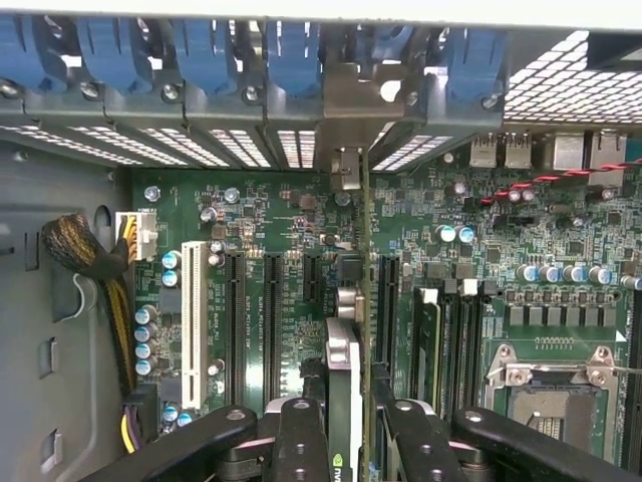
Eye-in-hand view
Measured in 3D, the distance from the spot at pixel (68,352) to the thin dark circuit-board gpu near (343,403) is 0.122 m.
Seen from the camera, the spot at pixel (187,232) lies at a depth of 0.210 m.
The direct distance between the green motherboard near (452,260) and the spot at pixel (583,106) works out to 0.093 m.
